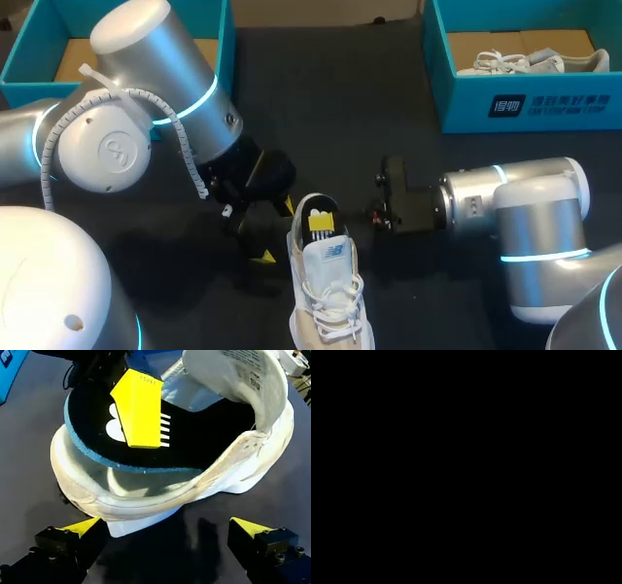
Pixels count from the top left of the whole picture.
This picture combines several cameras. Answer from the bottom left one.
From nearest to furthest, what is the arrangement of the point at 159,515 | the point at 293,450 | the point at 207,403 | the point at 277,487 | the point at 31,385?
the point at 207,403, the point at 159,515, the point at 277,487, the point at 293,450, the point at 31,385

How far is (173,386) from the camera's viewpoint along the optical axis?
0.130 m

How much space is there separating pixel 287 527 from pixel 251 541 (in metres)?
0.176

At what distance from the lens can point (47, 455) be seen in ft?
0.696

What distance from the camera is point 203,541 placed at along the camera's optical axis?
17.5 centimetres

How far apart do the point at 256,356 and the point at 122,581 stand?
22.1 centimetres

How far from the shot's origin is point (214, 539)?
0.575 feet

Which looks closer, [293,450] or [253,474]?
[253,474]

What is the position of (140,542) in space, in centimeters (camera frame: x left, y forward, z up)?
(1.7, 17.5, -8.1)

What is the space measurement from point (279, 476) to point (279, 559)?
7.86 inches

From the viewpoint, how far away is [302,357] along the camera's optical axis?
121.6 cm

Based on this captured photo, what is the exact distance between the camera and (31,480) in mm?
198

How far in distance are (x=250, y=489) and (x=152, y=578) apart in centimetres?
15.6

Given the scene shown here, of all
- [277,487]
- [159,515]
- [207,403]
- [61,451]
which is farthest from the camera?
[277,487]

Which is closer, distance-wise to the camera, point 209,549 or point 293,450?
point 209,549

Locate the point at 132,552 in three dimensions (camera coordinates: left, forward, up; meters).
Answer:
(0.026, 0.171, -0.091)

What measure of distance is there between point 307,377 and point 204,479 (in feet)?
8.539

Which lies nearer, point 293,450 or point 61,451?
point 61,451

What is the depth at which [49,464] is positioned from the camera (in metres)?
0.207

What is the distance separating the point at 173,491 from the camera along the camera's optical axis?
10.9 centimetres

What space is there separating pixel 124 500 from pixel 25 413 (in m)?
0.284

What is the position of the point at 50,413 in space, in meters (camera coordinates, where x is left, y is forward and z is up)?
(0.174, 0.240, 0.084)

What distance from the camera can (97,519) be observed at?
0.349 feet
